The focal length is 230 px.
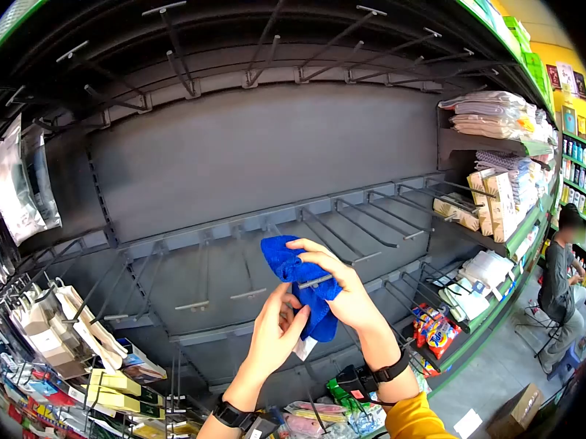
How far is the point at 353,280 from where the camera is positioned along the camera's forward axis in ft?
0.806

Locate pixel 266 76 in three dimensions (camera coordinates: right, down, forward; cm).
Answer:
(-4.4, -25.5, 34.0)

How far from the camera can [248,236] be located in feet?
1.468

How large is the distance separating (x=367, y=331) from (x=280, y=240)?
162 millimetres

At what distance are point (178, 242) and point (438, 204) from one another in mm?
743

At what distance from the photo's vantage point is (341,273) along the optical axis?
0.245 meters

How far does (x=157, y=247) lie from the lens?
384mm

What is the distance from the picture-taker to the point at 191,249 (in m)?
0.438

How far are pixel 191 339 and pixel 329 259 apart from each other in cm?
48.3

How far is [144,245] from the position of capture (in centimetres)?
38.1

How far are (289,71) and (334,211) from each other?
299mm

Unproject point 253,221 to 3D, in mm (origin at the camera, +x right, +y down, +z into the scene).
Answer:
(-77, 3, 434)

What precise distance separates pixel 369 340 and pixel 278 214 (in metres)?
0.288

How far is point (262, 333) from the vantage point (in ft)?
0.847

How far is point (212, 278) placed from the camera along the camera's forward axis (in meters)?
0.462

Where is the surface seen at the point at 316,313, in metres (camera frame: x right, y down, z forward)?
(0.031, 0.117, 0.265)

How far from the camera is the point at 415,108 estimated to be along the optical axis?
19.94 inches

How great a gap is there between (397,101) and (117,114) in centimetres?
63.0
